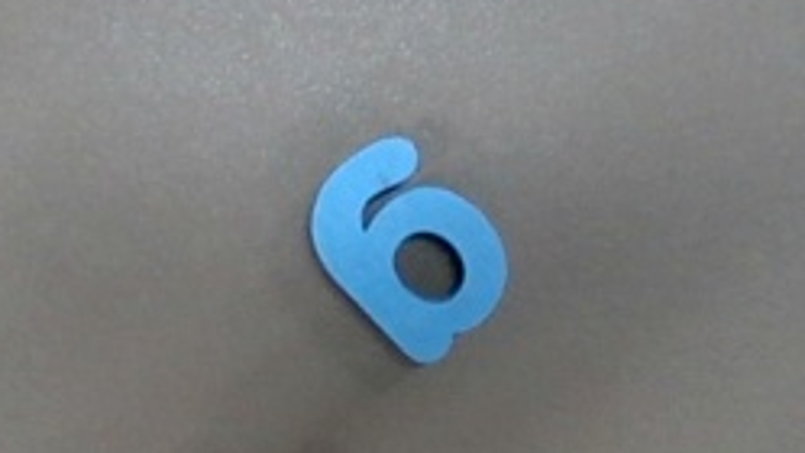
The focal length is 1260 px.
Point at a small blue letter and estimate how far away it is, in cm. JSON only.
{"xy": [357, 247], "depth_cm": 19.3}
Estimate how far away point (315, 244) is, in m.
0.20
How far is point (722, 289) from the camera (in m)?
0.20
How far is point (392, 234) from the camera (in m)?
0.19
